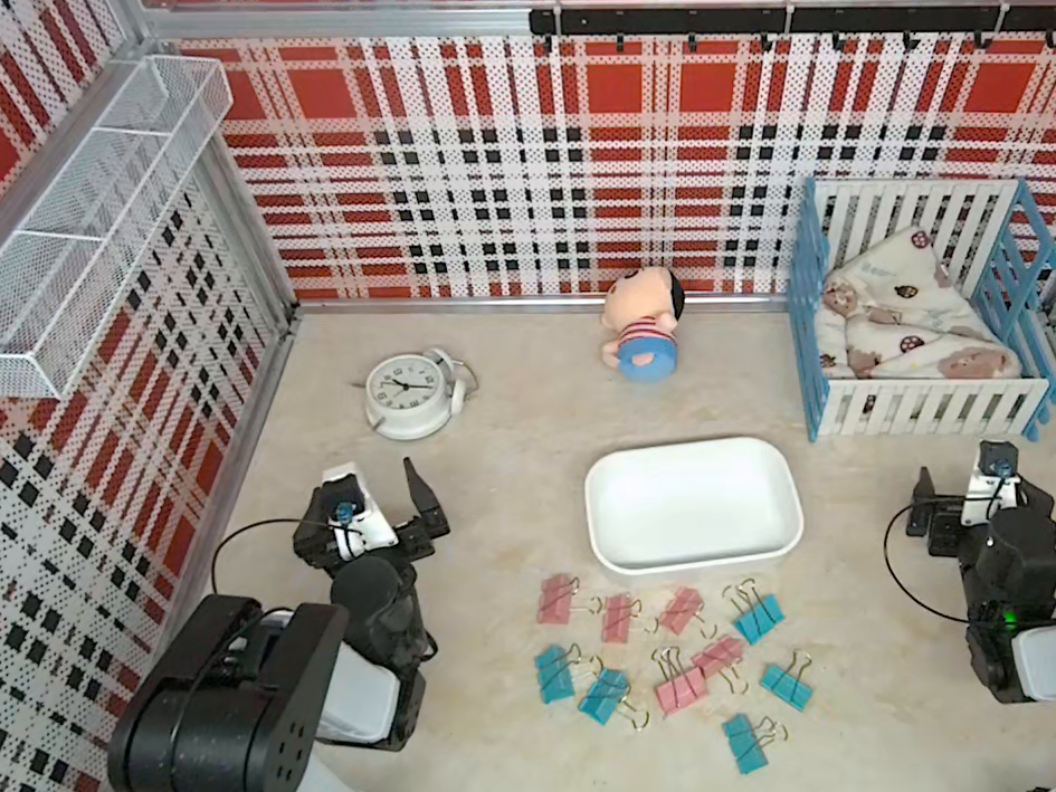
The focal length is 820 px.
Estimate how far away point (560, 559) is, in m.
0.979
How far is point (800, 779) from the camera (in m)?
0.818
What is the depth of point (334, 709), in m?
0.584
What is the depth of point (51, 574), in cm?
79.2
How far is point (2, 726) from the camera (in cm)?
73.1
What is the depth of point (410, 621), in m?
0.727
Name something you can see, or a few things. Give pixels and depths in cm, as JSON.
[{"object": "printed crib blanket", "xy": [896, 309], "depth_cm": 119.1}, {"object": "white alarm clock", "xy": [410, 397], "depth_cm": 107.3}, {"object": "pink baby doll toy", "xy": [644, 304], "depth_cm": 113.1}, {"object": "black hook rail", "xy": [544, 24], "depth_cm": 89.9}]
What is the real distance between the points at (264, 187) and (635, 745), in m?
0.871
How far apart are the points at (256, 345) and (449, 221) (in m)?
0.350
